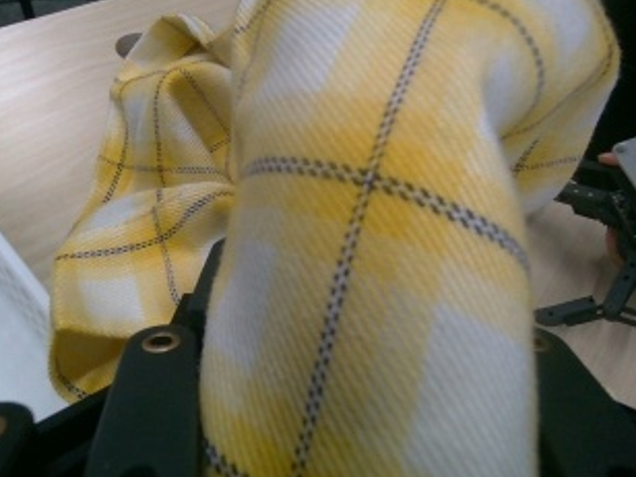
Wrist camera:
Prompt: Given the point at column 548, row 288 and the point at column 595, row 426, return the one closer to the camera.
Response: The point at column 595, row 426 is closer to the camera.

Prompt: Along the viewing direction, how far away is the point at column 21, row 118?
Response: It's about 32.4 centimetres away.

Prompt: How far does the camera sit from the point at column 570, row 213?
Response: About 42.9 centimetres.

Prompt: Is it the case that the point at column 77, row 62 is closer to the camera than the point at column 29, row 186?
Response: no

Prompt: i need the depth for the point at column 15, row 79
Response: The depth is 34.5 centimetres.

